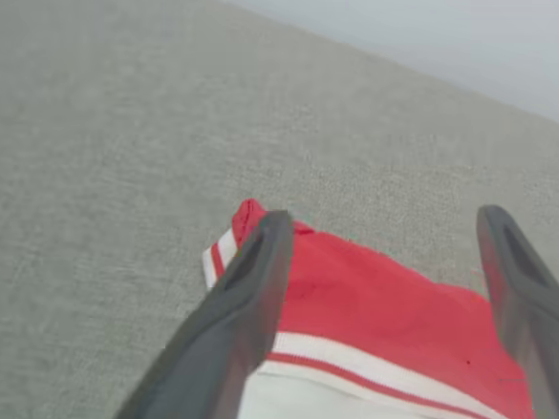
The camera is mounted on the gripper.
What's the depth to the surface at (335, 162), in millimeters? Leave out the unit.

296

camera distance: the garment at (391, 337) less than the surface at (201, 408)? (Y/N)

N

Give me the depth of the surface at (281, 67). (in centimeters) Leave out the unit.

36.1

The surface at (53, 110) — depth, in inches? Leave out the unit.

10.9

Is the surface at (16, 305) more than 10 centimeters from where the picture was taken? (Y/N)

Y

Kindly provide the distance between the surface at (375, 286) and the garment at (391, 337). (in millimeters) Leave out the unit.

24

